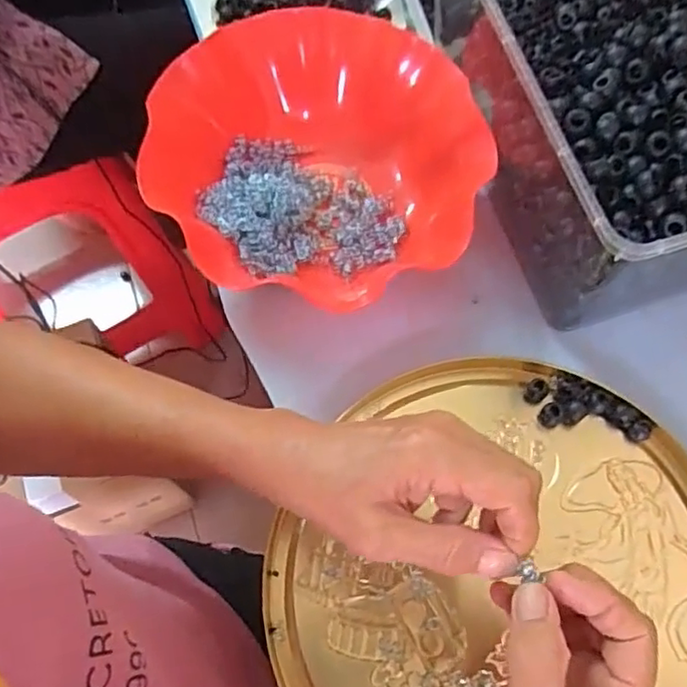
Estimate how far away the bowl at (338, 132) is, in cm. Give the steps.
Edge pixels: (136, 161), (497, 161)
Physical span: about 25.9 cm
Span in pixels = 497 - 136 = 361 px
Focal length: about 630 px
Depth = focal length * physical span / span in pixels = 630 * 25.9 / 361 = 45.2 cm
